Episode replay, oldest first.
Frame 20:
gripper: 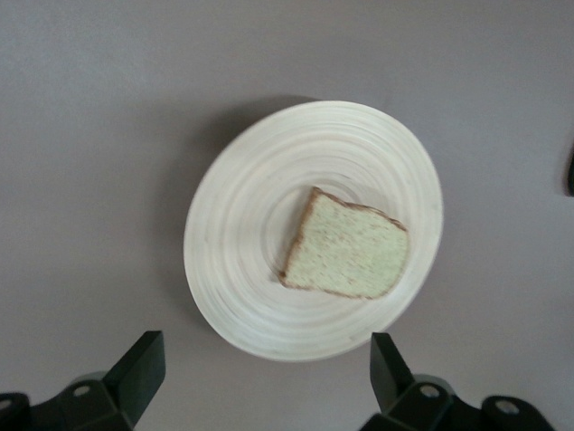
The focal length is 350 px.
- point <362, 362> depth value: 523 mm
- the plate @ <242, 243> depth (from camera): 384 mm
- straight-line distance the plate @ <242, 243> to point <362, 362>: 287 mm
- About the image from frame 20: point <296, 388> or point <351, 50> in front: point <351, 50>
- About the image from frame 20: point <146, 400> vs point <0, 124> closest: point <146, 400>
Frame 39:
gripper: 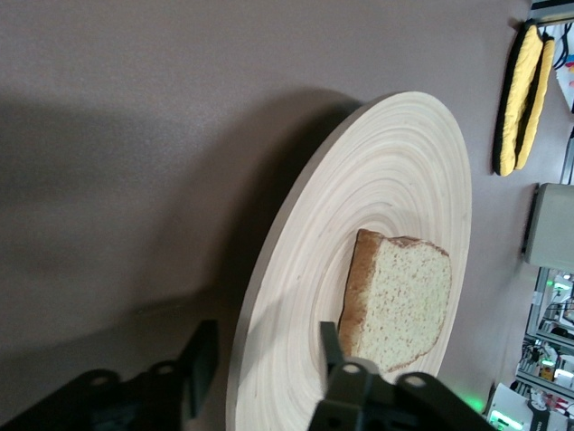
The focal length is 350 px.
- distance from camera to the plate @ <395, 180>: 266 mm
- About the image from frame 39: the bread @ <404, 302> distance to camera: 286 mm
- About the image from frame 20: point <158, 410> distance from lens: 431 mm
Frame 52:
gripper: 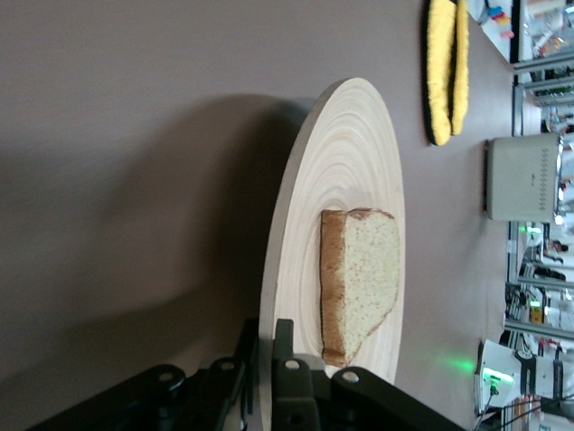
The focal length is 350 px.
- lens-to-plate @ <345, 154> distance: 259 mm
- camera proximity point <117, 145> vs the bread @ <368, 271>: point <117, 145>
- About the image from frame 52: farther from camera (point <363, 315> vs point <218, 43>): point <363, 315>
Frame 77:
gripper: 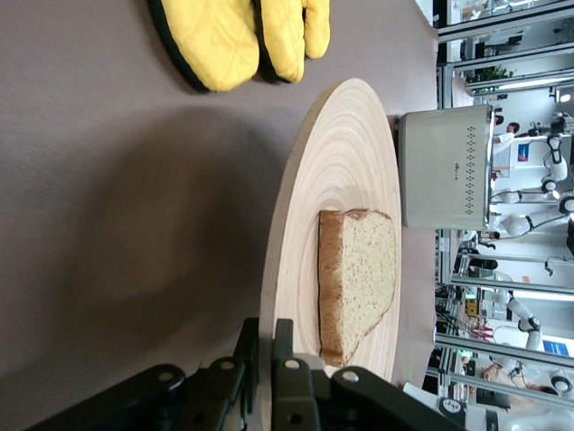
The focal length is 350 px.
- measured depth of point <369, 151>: 310 mm
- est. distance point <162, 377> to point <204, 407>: 26 mm
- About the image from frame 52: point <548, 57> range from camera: 1364 mm
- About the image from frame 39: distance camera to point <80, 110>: 123 mm
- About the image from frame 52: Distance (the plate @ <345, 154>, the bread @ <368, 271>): 95 mm
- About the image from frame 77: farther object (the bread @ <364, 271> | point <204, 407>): the bread @ <364, 271>
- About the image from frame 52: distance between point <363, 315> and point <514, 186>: 951 mm
